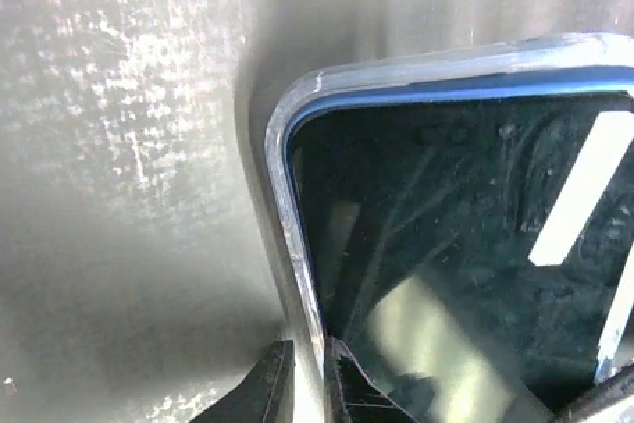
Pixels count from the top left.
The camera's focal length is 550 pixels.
Tell me the sideways offset of the phone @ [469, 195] relative to the end effector. -> 34 mm right
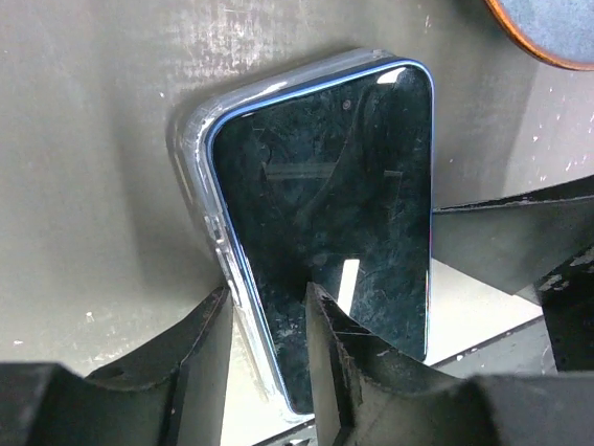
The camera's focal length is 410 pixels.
Tell me the sideways offset of the phone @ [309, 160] relative to the end effector. -> 12 mm right
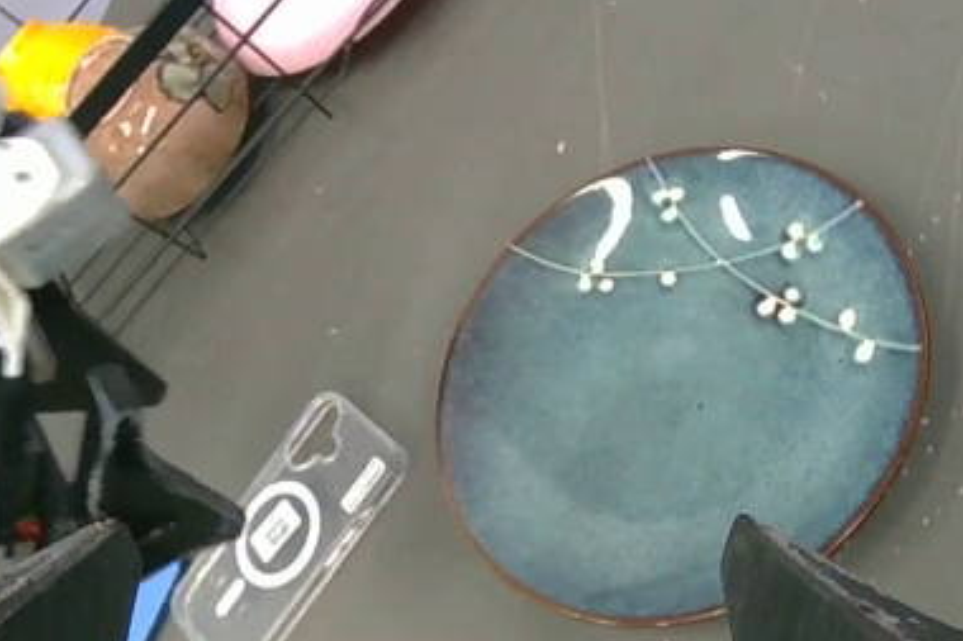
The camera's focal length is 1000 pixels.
Tell me the sideways offset of the case relative to the end effector. -> 59 mm left
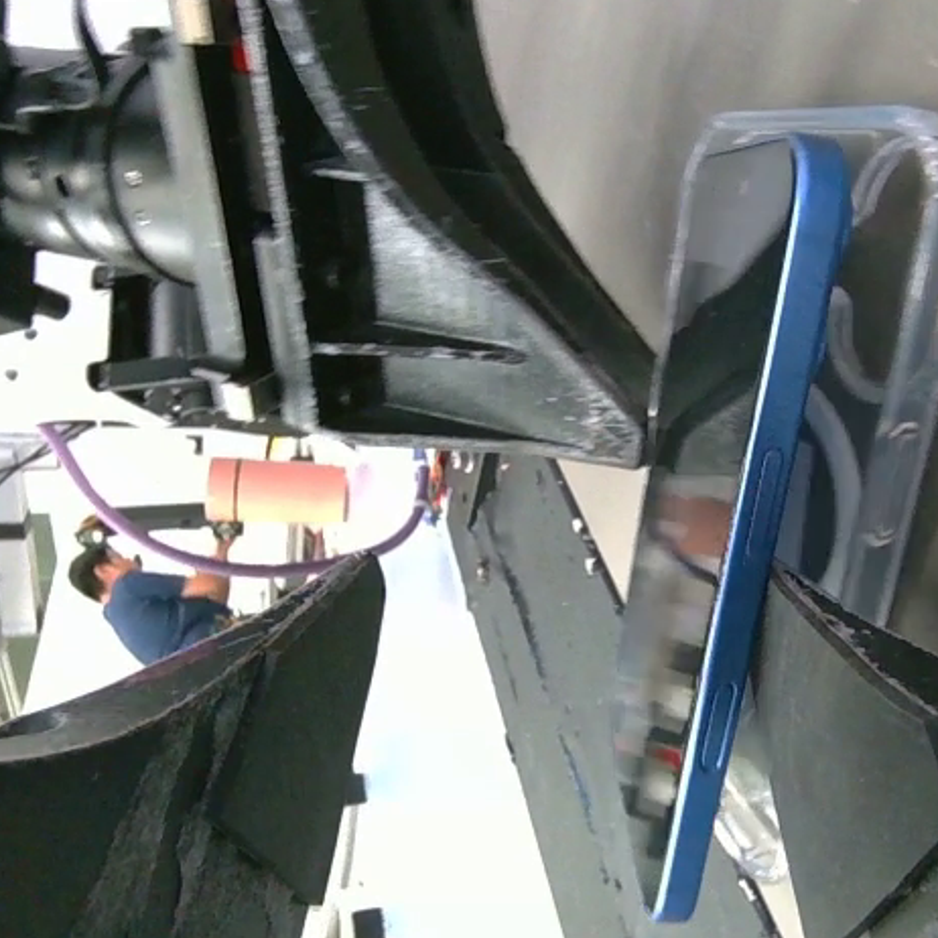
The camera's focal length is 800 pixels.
Tell me the sideways offset of the blue phone relative to the end effector. -> 34 mm right
